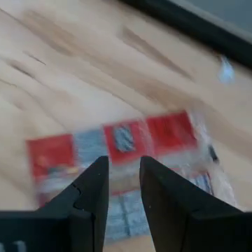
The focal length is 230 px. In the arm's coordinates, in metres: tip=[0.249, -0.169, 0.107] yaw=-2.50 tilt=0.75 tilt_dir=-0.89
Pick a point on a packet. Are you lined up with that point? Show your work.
Packet: at (121, 151)
Where the gripper would land, going straight down: (119, 191)
Offset right in the picture ≈ 0.002 m
Offset up in the picture ≈ 0.033 m
Picture right, in the arm's axes = (cos(yaw), sin(yaw)) = (cos(-2.50), sin(-2.50)) = (-0.801, -0.598)
Picture up, in the arm's axes = (-sin(yaw), cos(yaw)) = (0.598, -0.801)
Move = offset right × picture right + offset up × picture up = 0.002 × (-0.801, -0.598) + 0.033 × (0.598, -0.801) = (0.018, -0.028) m
New position = tip + move = (0.249, -0.169) + (0.018, -0.028) = (0.267, -0.197) m
Length of the move = √(0.018² + (-0.028)²) = 0.033 m
Lined up (within 0.02 m)? 0.033 ≥ 0.02, so no
